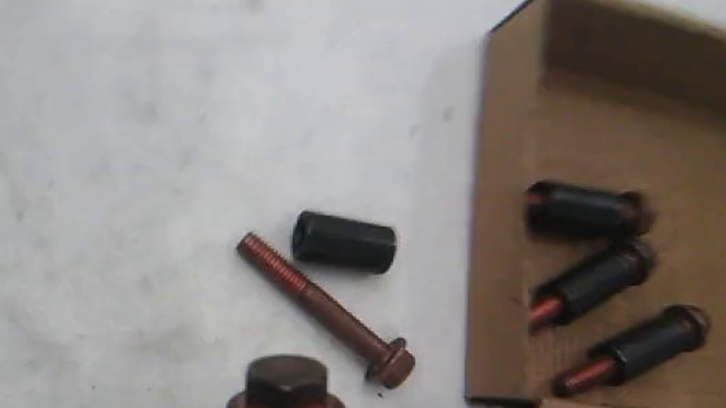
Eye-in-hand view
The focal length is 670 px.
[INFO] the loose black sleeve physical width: 1.7 cm
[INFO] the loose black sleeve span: 3.7 cm
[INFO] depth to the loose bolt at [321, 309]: 23.0 cm
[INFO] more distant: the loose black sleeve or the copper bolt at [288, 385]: the loose black sleeve
